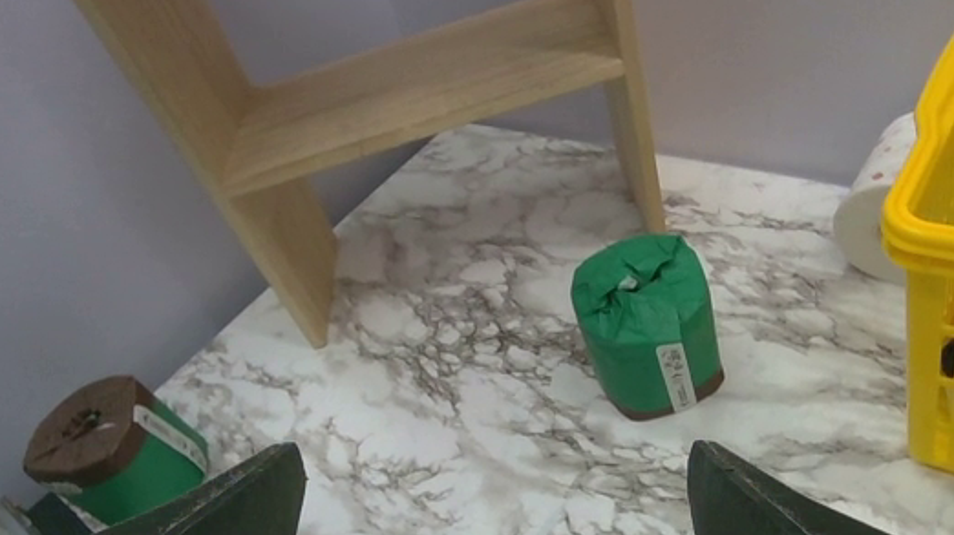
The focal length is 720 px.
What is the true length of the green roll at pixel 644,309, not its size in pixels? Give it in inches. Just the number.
5.8
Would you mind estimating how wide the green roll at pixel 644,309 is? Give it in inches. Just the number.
3.9
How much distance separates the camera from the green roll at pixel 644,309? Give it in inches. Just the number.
21.0
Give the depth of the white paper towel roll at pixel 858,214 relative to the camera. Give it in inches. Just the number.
24.1
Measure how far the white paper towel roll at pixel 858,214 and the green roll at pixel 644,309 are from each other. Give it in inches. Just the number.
9.1
